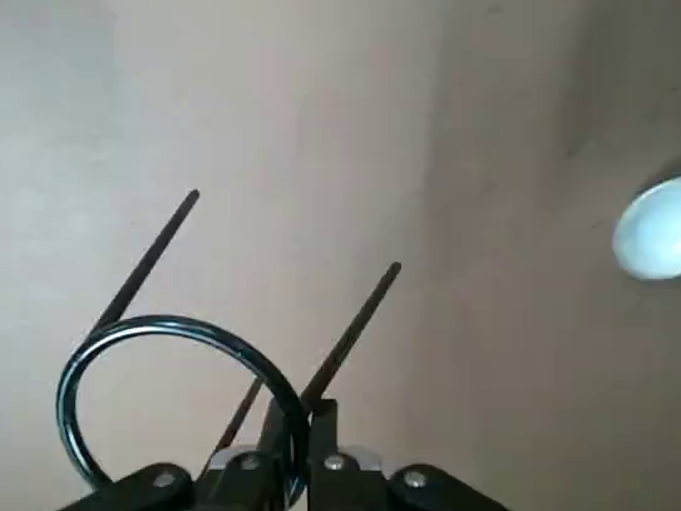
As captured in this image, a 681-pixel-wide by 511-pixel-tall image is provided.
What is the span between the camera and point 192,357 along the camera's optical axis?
1.257ft

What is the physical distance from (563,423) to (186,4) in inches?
16.18

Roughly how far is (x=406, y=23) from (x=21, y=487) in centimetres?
52.2

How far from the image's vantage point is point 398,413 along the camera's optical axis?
0.400 meters

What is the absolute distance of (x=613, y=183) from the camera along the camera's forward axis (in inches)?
12.41

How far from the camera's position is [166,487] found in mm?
99

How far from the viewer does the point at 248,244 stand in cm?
34.1

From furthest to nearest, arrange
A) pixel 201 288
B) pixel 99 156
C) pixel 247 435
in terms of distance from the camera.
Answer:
pixel 247 435 > pixel 201 288 > pixel 99 156

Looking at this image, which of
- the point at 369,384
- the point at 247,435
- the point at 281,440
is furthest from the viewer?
the point at 247,435

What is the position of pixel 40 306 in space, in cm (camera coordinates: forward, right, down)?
(36.9, -23.1, 4.0)

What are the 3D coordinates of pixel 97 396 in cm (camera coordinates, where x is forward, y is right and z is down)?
(40.3, -20.5, 11.8)

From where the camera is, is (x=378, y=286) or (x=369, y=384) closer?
(x=378, y=286)

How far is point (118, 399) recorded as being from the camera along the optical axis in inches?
15.93

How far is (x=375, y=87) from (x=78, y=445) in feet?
0.786

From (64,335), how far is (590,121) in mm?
408

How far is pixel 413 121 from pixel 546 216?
0.111 metres

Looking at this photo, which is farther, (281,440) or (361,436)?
(361,436)

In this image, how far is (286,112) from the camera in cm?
30.2

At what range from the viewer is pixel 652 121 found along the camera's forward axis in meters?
0.298

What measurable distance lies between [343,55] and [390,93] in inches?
1.43

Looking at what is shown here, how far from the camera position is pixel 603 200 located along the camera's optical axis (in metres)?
0.320

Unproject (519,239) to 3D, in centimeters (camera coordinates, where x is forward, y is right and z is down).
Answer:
(33.2, 12.2, -1.1)

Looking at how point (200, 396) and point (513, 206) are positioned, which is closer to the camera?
point (513, 206)
